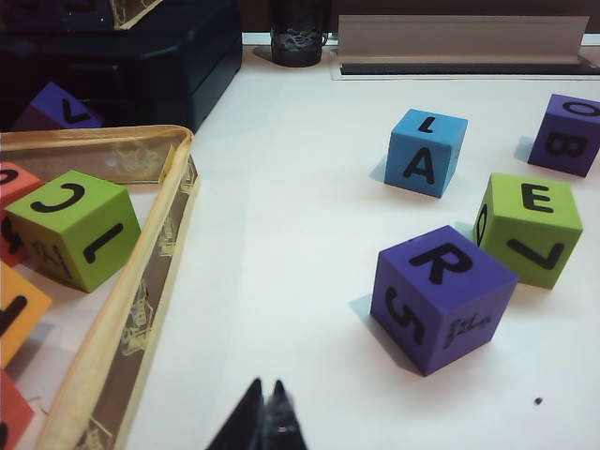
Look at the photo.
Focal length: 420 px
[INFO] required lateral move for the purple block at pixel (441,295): right
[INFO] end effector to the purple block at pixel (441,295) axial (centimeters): 10.2
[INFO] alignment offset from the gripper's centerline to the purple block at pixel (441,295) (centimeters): right: 7.3, then down: 5.1
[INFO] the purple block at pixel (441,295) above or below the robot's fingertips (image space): above
